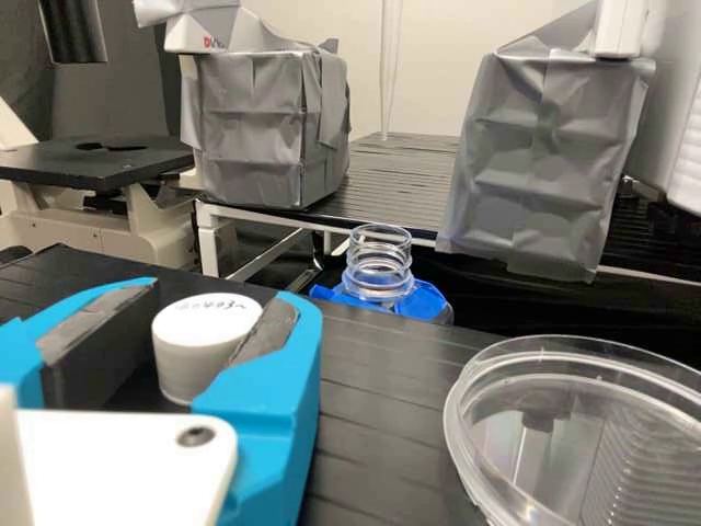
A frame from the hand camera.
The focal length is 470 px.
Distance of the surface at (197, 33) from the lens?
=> The surface at (197, 33) is at a depth of 33.3 cm.
